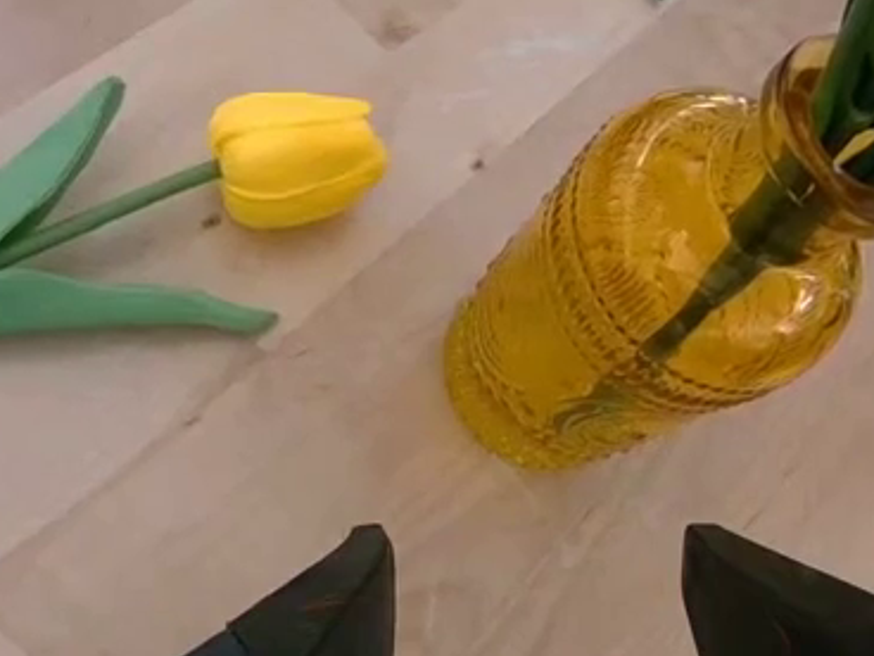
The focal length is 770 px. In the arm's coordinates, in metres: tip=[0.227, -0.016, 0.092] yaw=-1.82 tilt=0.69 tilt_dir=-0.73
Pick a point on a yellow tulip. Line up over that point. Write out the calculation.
Yellow tulip: pixel (298, 148)
Going straight down, the gripper lands at: (368, 598)
Offset right in the image: about -0.028 m
Offset up in the image: about 0.110 m
Image right, in the arm's axes = (cos(yaw), sin(yaw)) = (cos(-1.82), sin(-1.82)) = (-0.247, -0.969)
Image up, in the arm's axes = (-sin(yaw), cos(yaw)) = (0.969, -0.247)
Move = offset right * image right + offset up * image up = -0.028 * (-0.247, -0.969) + 0.110 * (0.969, -0.247) = (0.114, 0.000) m
Goal = tip + move = (0.227, -0.016) + (0.114, 0.000) = (0.341, -0.016) m
Length of the move = sqrt(0.114^2 + 0.000^2) = 0.114 m
Lined up before the move (within 0.02 m)? 0.114 >= 0.02, so no
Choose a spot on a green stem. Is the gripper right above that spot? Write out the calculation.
Green stem: pixel (203, 174)
Going straight down, the gripper lands at: (368, 598)
Offset right in the image: about -0.049 m
Offset up in the image: about 0.105 m
Image right, in the arm's axes = (cos(yaw), sin(yaw)) = (cos(-1.82), sin(-1.82)) = (-0.247, -0.969)
Image up, in the arm's axes = (-sin(yaw), cos(yaw)) = (0.969, -0.247)
Move = offset right * image right + offset up * image up = -0.049 * (-0.247, -0.969) + 0.105 * (0.969, -0.247) = (0.114, 0.022) m
Goal = tip + move = (0.227, -0.016) + (0.114, 0.022) = (0.341, 0.006) m
Length of the move = sqrt(0.114^2 + 0.022^2) = 0.116 m
Lined up (within 0.02 m)? 0.116 >= 0.02, so no
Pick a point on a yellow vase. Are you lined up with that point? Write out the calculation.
Yellow vase: pixel (666, 293)
Going straight down, the gripper lands at: (368, 598)
Offset right in the image: about 0.032 m
Offset up in the image: about 0.050 m
Image right, in the arm's axes = (cos(yaw), sin(yaw)) = (cos(-1.82), sin(-1.82)) = (-0.247, -0.969)
Image up, in the arm's axes = (-sin(yaw), cos(yaw)) = (0.969, -0.247)
Move = offset right * image right + offset up * image up = 0.032 * (-0.247, -0.969) + 0.050 * (0.969, -0.247) = (0.041, -0.043) m
Goal = tip + move = (0.227, -0.016) + (0.041, -0.043) = (0.268, -0.059) m
Length of the move = sqrt(0.041^2 + (-0.043)^2) = 0.059 m
Lined up (within 0.02 m)? 0.059 >= 0.02, so no
